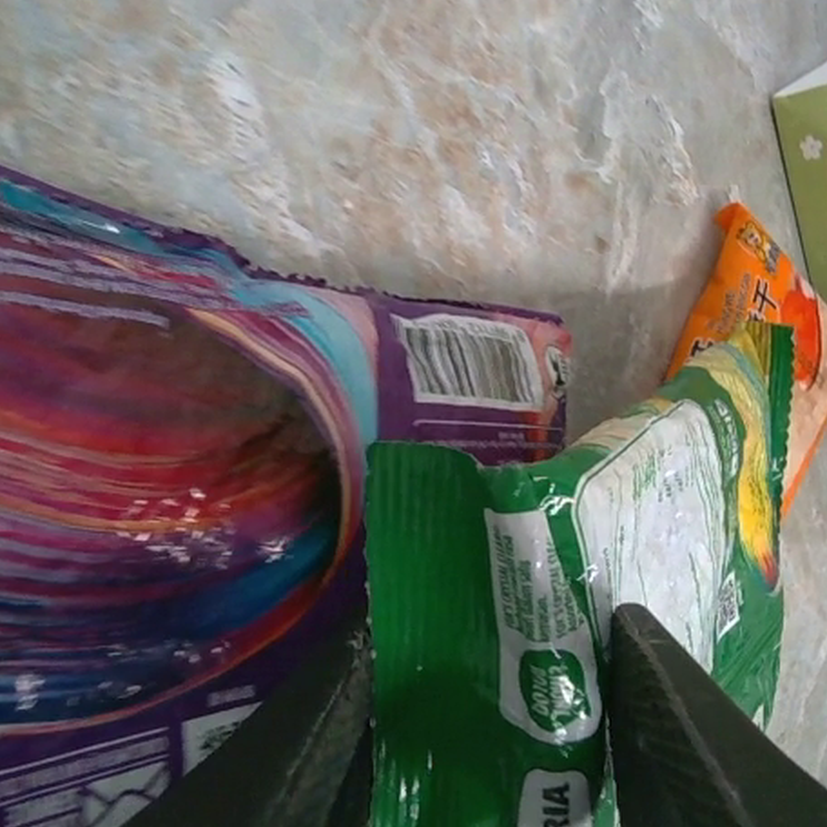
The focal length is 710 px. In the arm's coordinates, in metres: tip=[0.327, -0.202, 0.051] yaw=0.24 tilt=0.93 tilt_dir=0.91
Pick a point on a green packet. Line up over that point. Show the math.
Green packet: pixel (503, 566)
Spot straight below the gripper: (497, 643)
Offset right in the image ≈ -0.008 m
Offset up in the image ≈ 0.012 m
Image right, in the arm's axes = (cos(yaw), sin(yaw)) = (cos(0.24), sin(0.24)) = (0.971, 0.238)
Image up, in the arm's axes = (-sin(yaw), cos(yaw)) = (-0.238, 0.971)
Move = offset right × image right + offset up × image up = -0.008 × (0.971, 0.238) + 0.012 × (-0.238, 0.971) = (-0.011, 0.010) m
New position = tip + move = (0.327, -0.202) + (-0.011, 0.010) = (0.316, -0.192) m
Distance to move = √((-0.011)² + 0.010²) = 0.015 m
Already lined up (within 0.02 m)? 0.015 < 0.02, so yes
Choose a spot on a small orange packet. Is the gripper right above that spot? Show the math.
Small orange packet: pixel (757, 285)
Spot straight below the gripper: (497, 643)
Offset right in the image ≈ 0.141 m
Offset up in the image ≈ 0.071 m
Image right, in the arm's axes = (cos(yaw), sin(yaw)) = (cos(0.24), sin(0.24)) = (0.971, 0.238)
Image up, in the arm's axes = (-sin(yaw), cos(yaw)) = (-0.238, 0.971)
Move = offset right × image right + offset up × image up = 0.141 × (0.971, 0.238) + 0.071 × (-0.238, 0.971) = (0.120, 0.102) m
New position = tip + move = (0.327, -0.202) + (0.120, 0.102) = (0.447, -0.100) m
Distance to move = √(0.120² + 0.102²) = 0.157 m
Lined up (within 0.02 m)? 0.157 ≥ 0.02, so no
